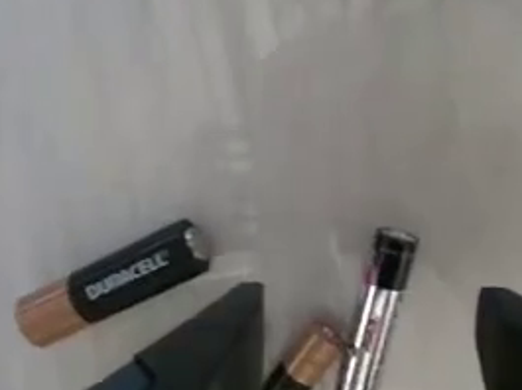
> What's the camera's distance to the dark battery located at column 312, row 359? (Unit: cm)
14.8
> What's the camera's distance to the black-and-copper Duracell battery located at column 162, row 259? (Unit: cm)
14.7
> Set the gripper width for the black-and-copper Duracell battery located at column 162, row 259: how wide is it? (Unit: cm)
1.3
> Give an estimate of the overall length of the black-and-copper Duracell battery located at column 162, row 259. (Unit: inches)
2.0
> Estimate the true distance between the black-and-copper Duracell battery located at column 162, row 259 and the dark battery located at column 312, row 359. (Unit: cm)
4.2
